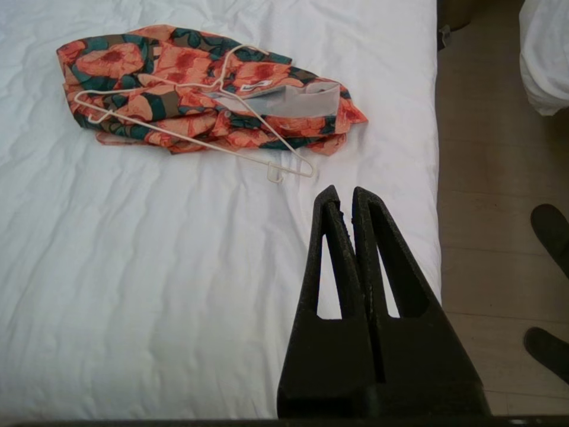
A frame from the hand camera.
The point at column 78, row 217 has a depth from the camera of 0.591 m.
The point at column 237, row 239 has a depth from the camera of 0.555 m.
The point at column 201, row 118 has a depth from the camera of 0.608 m.
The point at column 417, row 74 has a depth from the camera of 0.680 m.
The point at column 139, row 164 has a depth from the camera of 0.625 m.
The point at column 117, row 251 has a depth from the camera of 0.563 m.
